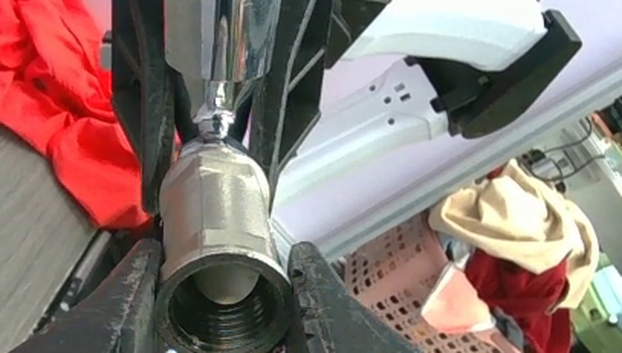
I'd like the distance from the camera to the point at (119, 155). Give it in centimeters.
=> 65.4 cm
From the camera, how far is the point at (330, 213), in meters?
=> 0.933 m
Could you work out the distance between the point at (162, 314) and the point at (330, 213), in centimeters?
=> 81.6 cm
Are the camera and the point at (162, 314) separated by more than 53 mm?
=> yes
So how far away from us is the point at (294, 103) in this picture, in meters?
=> 0.230 m
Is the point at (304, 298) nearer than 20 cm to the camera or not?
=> yes
